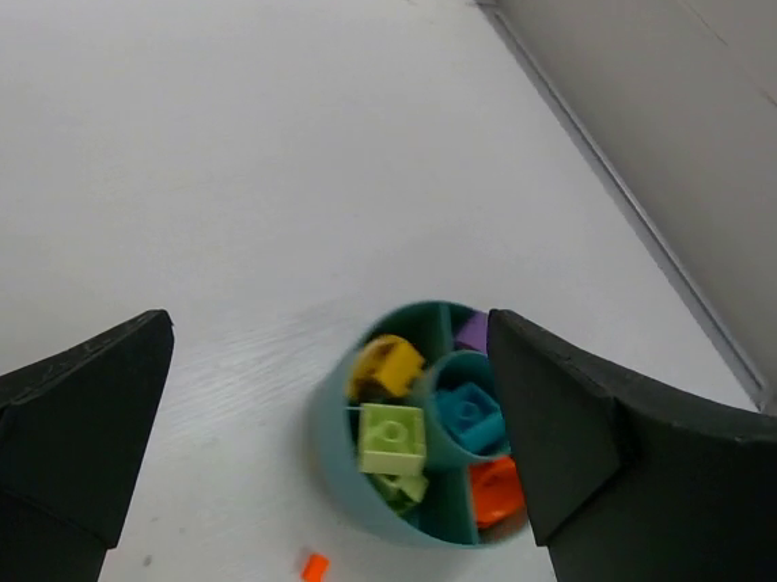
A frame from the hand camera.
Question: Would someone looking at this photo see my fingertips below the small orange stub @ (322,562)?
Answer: no

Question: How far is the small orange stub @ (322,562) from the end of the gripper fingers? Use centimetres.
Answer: 25.3 centimetres

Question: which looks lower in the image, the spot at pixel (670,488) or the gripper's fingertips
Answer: the spot at pixel (670,488)

